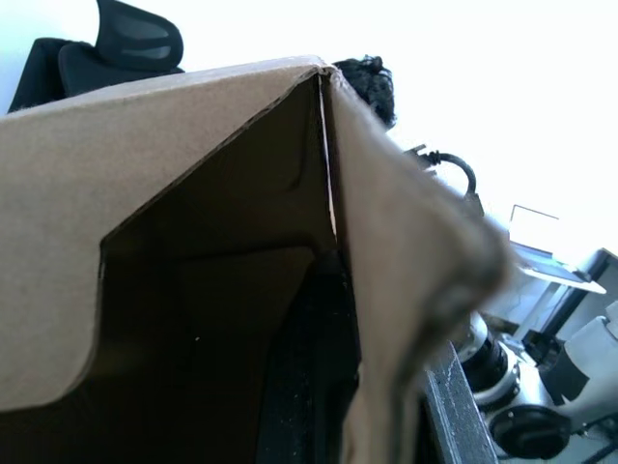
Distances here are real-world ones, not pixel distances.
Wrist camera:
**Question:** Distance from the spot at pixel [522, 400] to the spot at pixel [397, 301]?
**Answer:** 34.5 centimeters

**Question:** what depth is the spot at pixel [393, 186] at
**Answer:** 6.2 centimeters

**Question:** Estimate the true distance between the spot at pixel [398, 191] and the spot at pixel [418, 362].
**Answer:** 2.6 centimeters

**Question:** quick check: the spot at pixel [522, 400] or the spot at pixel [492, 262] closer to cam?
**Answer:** The spot at pixel [492, 262]

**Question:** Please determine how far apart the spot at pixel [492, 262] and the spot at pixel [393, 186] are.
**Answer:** 2.1 centimeters

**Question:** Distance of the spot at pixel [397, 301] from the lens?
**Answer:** 5.4 centimeters

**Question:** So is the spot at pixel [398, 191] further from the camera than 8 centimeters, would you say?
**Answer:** Nope

